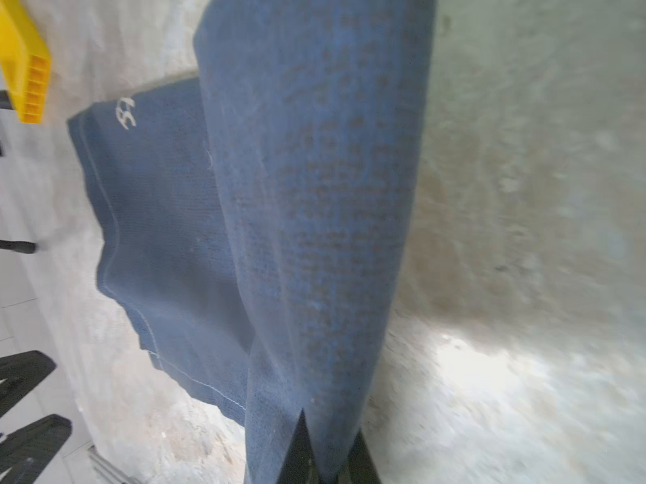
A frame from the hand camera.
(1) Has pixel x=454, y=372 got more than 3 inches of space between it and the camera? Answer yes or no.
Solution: yes
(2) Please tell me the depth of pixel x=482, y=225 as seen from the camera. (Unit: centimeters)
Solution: Somewhere near 9.6 centimeters.
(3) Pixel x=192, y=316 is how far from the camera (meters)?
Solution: Looks like 0.182 meters.
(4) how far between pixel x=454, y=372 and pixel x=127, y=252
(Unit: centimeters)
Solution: Just about 25.7 centimeters.
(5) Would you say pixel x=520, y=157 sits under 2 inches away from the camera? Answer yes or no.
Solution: no
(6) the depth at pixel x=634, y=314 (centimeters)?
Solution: 7.9 centimeters from the camera.
